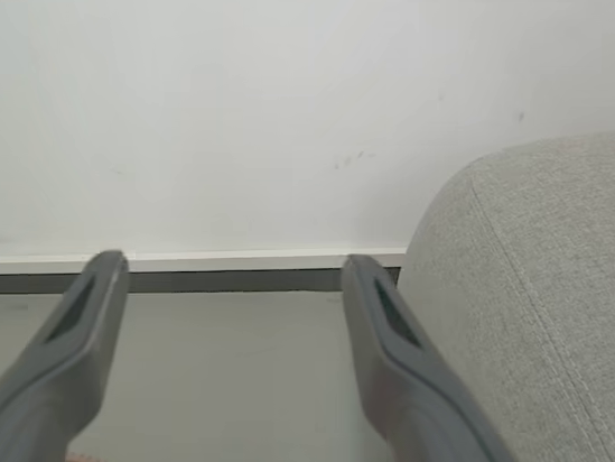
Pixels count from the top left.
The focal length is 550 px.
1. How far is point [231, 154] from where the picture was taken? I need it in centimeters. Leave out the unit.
68.5
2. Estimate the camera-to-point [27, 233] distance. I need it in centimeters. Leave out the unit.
75.1
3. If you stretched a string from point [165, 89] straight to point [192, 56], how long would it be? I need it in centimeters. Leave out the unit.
5.3
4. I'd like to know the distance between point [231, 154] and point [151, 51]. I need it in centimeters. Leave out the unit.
15.6
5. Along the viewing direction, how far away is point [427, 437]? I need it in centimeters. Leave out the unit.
7.3
